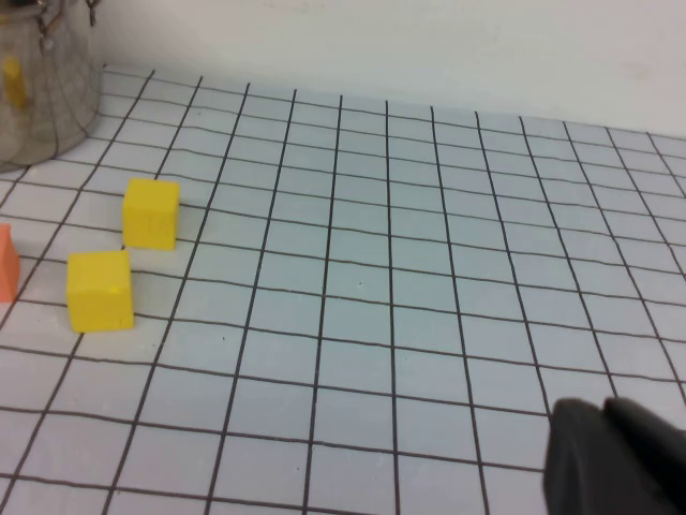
(1) Please tell me the depth of pixel (173,324) as seen from the camera.
Solution: Somewhere near 0.417 meters.
(2) How much distance separates the camera from pixel (223,351)?
Solution: Maybe 0.406 meters.
(3) How far does pixel (443,218) lie from the point of view of this shot?
Solution: 0.551 meters or so.
